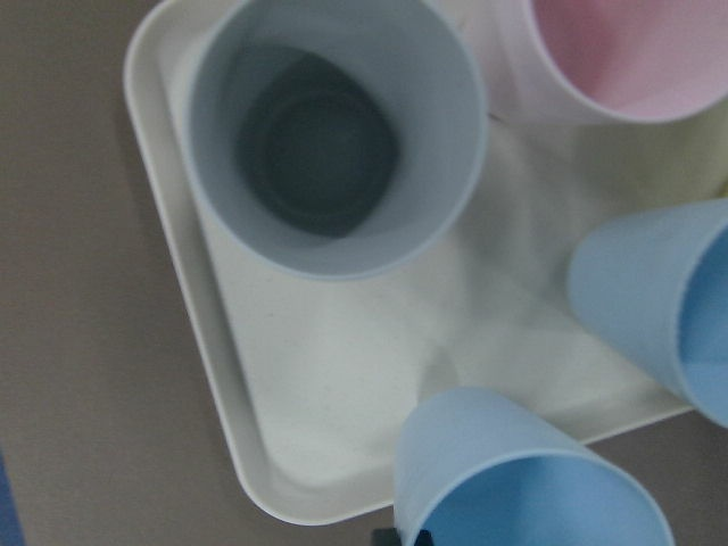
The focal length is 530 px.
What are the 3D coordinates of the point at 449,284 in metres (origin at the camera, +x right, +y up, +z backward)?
(0.038, -0.004, -0.234)

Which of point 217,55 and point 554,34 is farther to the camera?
point 554,34

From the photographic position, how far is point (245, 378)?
8.88 inches

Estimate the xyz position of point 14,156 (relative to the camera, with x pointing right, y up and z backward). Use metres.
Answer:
(-0.133, 0.046, -0.201)

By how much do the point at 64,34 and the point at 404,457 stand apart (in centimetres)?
20.2

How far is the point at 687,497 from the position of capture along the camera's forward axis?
0.274m

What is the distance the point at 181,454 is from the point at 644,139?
247mm

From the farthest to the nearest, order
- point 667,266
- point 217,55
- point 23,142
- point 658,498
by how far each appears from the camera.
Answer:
point 658,498, point 23,142, point 667,266, point 217,55

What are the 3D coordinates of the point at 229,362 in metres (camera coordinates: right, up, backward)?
(-0.057, -0.036, -0.224)

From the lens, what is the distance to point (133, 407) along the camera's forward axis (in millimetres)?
222

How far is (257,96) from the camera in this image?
19.1 centimetres

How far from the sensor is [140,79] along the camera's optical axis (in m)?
0.201

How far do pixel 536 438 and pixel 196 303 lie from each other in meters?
0.138

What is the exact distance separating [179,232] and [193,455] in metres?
0.097

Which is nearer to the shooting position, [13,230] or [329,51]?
[329,51]

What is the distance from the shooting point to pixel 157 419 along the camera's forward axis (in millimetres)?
224

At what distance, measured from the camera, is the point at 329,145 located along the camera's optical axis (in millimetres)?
215

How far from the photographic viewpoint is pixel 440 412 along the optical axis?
0.204 meters

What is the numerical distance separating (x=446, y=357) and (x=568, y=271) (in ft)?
0.223

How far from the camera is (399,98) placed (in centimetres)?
18.4

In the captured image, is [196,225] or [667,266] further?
[196,225]

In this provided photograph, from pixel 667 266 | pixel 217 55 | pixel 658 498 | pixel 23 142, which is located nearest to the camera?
pixel 217 55

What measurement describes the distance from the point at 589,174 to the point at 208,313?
17.6cm
